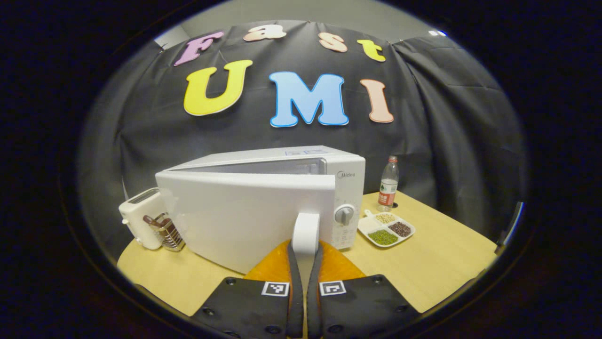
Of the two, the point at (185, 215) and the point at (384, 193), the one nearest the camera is the point at (185, 215).
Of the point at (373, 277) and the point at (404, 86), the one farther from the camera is the point at (404, 86).
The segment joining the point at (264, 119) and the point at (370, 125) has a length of 51.7 cm.
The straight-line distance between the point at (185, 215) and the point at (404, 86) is 124.9 cm.
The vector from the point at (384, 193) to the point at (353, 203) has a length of 28.6 cm.
